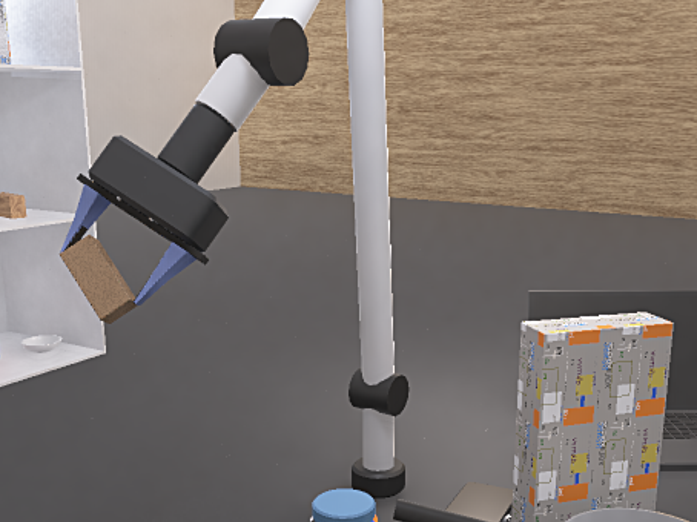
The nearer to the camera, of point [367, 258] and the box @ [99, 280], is the box @ [99, 280].
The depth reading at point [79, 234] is 74.4 cm.
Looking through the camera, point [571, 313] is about 143.1 cm away.
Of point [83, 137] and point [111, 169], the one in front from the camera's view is point [111, 169].
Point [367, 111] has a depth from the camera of 102.9 cm.
